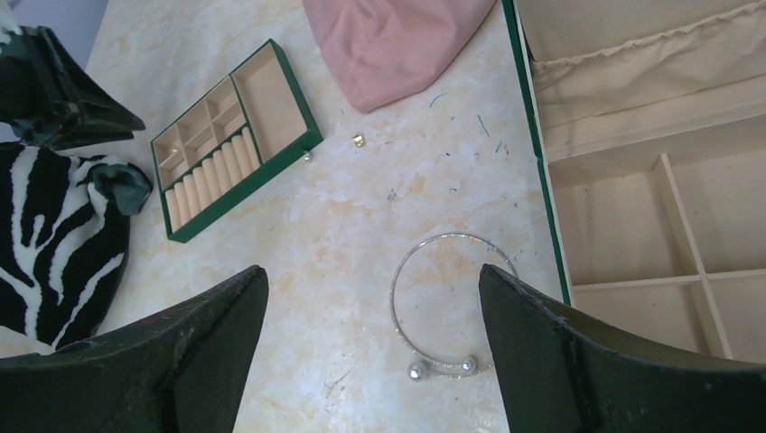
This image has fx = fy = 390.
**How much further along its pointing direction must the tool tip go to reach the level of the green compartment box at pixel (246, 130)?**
11.0 inches.

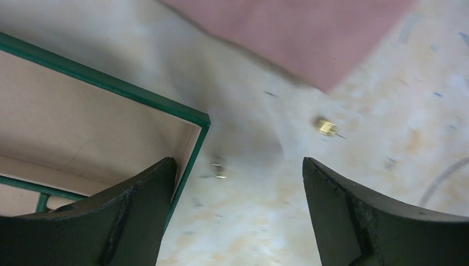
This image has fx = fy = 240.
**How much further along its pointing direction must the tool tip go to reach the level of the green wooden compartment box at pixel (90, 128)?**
0.4 inches.

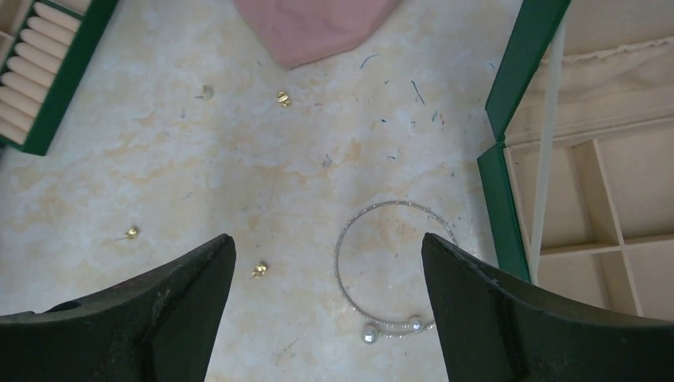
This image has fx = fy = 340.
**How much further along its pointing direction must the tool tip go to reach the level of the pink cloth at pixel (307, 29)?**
9.2 inches.

